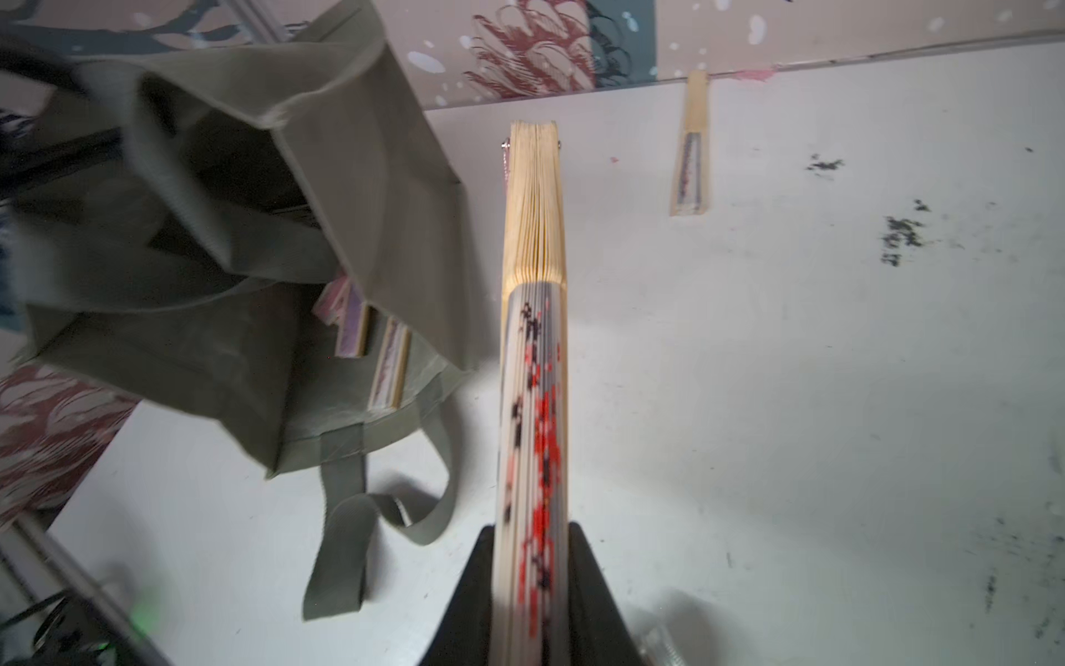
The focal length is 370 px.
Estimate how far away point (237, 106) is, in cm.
16.0
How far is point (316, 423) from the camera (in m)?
0.379
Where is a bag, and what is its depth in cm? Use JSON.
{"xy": [172, 262], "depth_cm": 22.8}
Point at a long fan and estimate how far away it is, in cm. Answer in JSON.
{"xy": [530, 586], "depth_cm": 6.9}
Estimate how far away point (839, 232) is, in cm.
32.0
